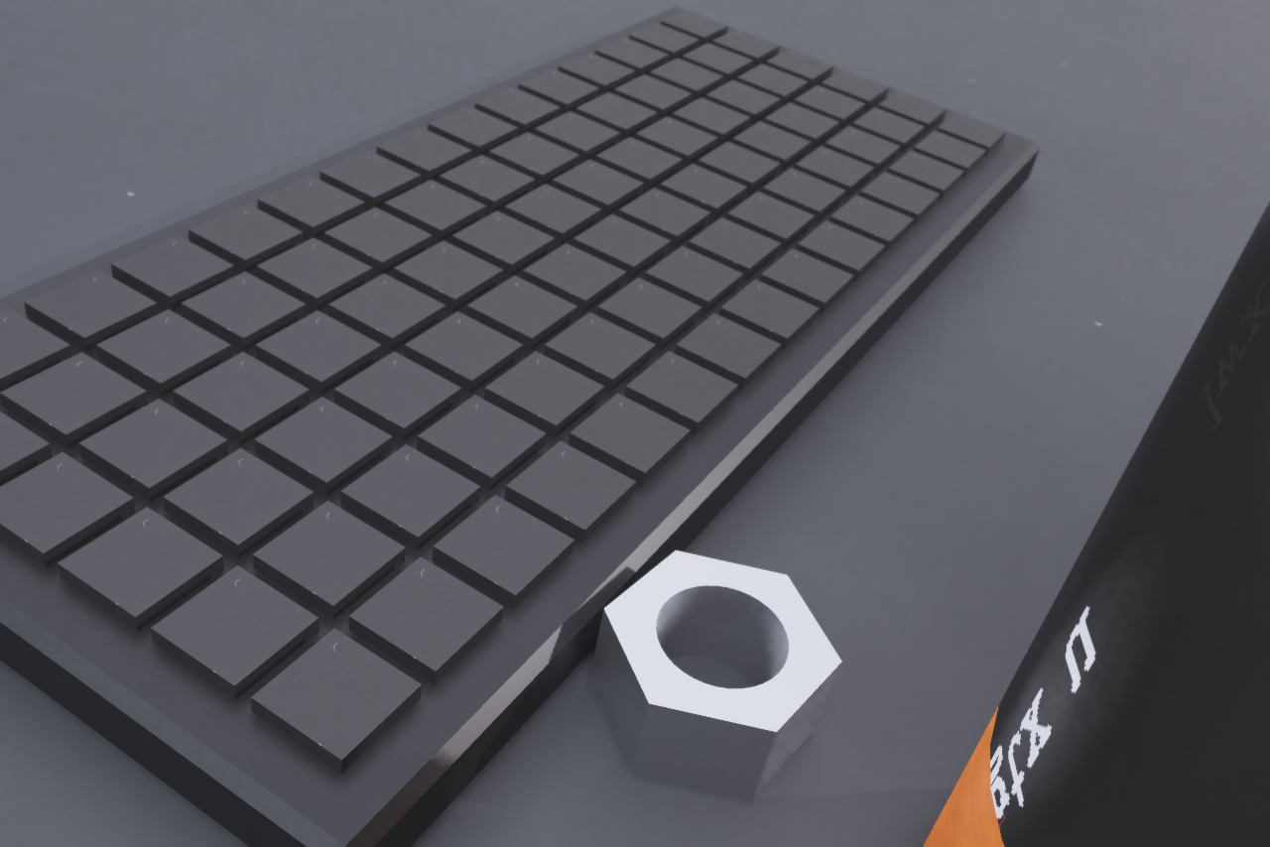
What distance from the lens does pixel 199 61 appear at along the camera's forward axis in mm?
349

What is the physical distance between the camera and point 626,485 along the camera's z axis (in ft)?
0.69

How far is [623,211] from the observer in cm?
28.5

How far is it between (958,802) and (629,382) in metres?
0.11

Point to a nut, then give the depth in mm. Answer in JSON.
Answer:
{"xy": [692, 713], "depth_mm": 174}

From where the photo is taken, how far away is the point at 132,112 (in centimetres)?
32.0

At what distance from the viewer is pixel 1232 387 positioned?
104 mm

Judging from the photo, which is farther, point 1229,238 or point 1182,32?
point 1182,32

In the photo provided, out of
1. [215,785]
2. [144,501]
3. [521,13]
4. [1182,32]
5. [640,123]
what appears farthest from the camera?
[1182,32]

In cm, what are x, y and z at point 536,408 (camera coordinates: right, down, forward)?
(-1.8, -0.3, 22.2)

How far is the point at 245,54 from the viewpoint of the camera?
35.8cm

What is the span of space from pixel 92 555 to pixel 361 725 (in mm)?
50

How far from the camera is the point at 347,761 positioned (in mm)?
160

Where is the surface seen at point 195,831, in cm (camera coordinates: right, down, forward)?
(-5.9, 5.5, 16.6)

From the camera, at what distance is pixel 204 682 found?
0.551ft

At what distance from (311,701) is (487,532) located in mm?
42

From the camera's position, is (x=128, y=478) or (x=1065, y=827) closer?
(x=1065, y=827)

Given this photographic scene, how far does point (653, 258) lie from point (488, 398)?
66 mm
